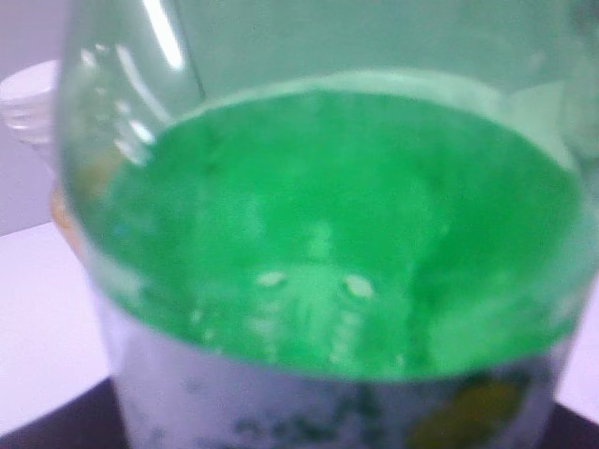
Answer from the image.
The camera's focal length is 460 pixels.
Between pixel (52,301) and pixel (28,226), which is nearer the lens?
Pixel (52,301)

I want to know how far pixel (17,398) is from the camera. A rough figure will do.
Around 239 mm

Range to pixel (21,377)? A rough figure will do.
Around 249 mm

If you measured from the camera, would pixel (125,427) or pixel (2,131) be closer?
Pixel (125,427)

